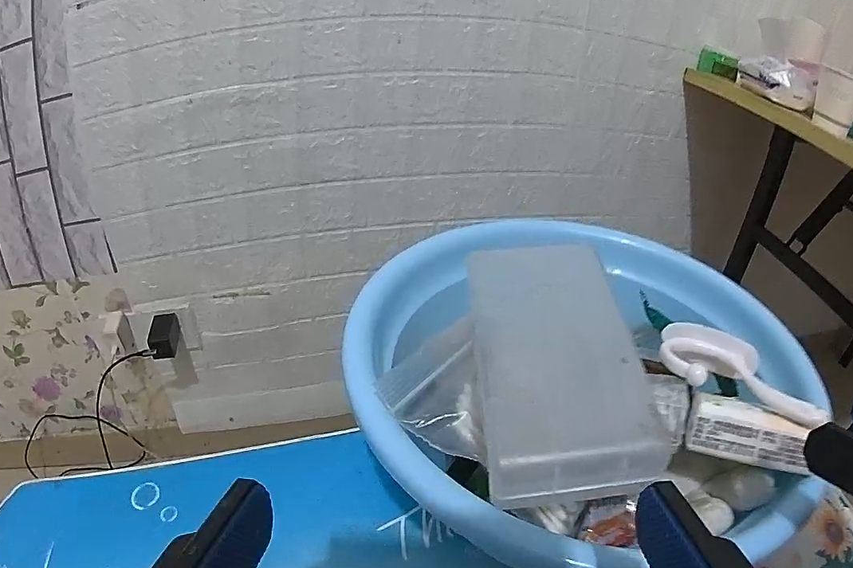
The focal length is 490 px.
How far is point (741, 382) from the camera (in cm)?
20.6
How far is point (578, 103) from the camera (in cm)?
63.5
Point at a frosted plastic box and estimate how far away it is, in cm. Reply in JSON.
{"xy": [565, 396], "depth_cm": 15.9}
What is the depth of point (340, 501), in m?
0.258
